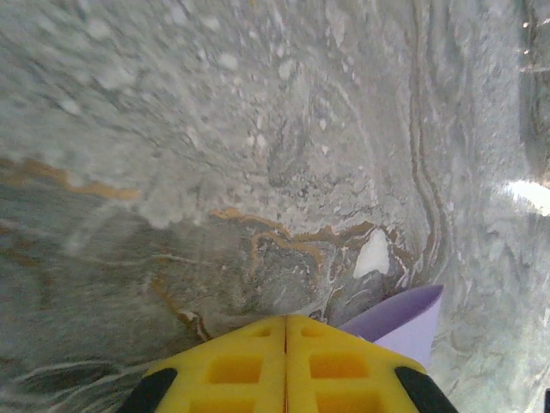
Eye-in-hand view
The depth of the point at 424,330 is 13.3 cm.
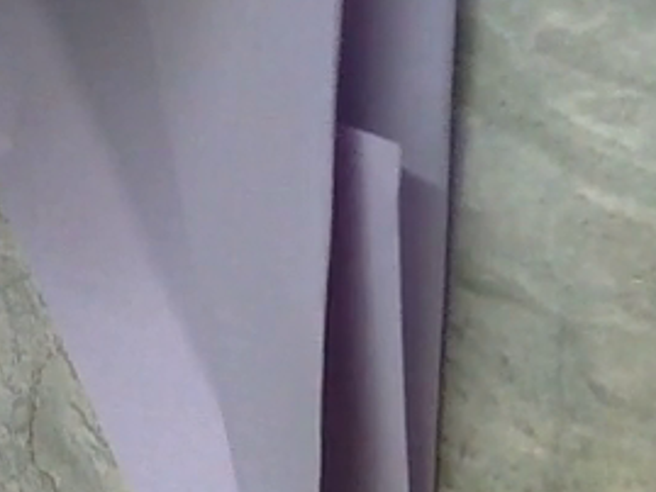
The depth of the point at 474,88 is 7.8 cm.
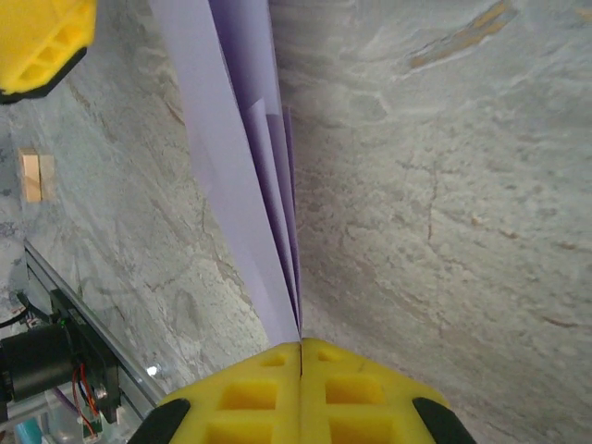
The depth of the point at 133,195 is 23.2 cm.
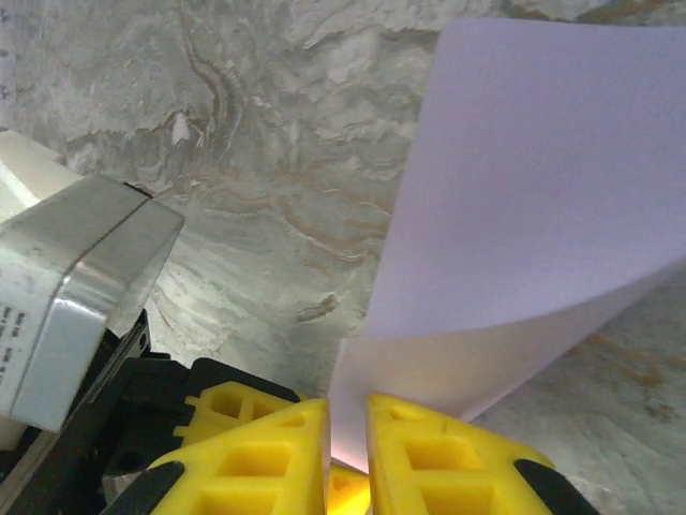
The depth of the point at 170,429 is 11.8 cm.
